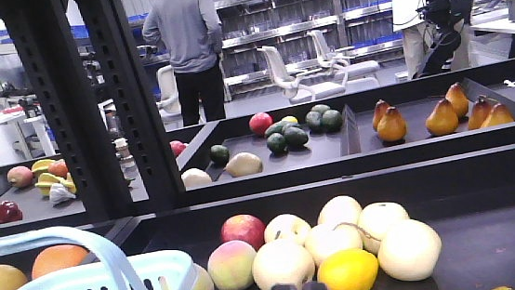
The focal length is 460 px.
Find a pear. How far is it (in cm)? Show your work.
Location: (441, 123)
Opposite edges: (430, 132), (454, 109)
Span in pixels = sqrt((454 - 430)^2 + (132 - 109)^2) = 33 px
Physical span: about 7.8 cm
Depth = focal length * physical span / span in pixels = 460 * 7.8 / 33 = 108.7 cm
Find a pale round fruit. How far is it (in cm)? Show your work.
Location: (410, 249)
Opposite edges: (400, 278), (419, 221)
Span in pixels = sqrt((419 - 400)^2 + (278 - 221)^2) = 60 px
Physical span: about 7.9 cm
Depth = focal length * physical span / span in pixels = 460 * 7.9 / 60 = 60.6 cm
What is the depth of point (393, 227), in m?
0.621
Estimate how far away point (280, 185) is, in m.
0.938
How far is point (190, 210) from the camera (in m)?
0.860
